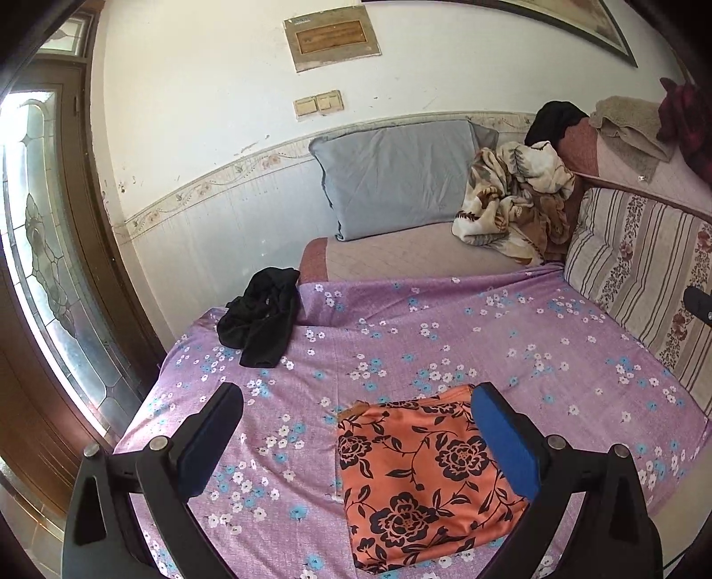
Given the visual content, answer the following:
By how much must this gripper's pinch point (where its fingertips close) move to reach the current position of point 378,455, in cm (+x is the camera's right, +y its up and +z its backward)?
(3.2, -17.1, -20.5)

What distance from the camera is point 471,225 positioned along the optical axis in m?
0.71

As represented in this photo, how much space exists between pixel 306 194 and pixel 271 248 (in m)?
0.25

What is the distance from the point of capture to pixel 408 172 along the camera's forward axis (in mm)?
798

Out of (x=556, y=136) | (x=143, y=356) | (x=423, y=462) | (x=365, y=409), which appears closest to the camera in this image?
(x=423, y=462)

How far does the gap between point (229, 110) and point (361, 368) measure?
1.03 meters

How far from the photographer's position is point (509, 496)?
0.23 metres

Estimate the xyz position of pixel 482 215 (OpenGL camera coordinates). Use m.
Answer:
(0.370, 0.262, -0.705)

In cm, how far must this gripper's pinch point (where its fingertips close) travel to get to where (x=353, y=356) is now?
52.9

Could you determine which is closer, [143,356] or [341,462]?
[341,462]

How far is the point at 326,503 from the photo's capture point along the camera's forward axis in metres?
0.32

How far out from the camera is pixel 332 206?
852 millimetres

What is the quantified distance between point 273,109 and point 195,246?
0.64m

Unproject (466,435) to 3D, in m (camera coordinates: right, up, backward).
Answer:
(0.162, -0.188, -0.342)

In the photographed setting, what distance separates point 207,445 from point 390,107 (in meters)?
1.07

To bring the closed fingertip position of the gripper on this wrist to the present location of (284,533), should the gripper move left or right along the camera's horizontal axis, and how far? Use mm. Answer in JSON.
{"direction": "left", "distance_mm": 101}

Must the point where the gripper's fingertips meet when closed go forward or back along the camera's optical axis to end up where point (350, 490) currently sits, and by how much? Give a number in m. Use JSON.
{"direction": "forward", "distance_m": 0.169}

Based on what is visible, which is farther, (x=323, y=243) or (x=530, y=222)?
(x=323, y=243)

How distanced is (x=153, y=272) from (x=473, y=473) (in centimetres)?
139.8

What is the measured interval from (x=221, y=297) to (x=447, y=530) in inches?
46.16

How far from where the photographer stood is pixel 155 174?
33.07 inches

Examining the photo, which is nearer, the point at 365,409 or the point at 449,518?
the point at 449,518

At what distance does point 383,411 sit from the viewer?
1.368 feet

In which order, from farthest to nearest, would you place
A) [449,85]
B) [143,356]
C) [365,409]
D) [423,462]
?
1. [143,356]
2. [449,85]
3. [365,409]
4. [423,462]

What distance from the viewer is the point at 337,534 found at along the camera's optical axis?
0.28 m

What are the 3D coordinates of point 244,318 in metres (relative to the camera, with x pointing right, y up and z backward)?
(-0.325, -0.038, -0.758)

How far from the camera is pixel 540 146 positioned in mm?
610
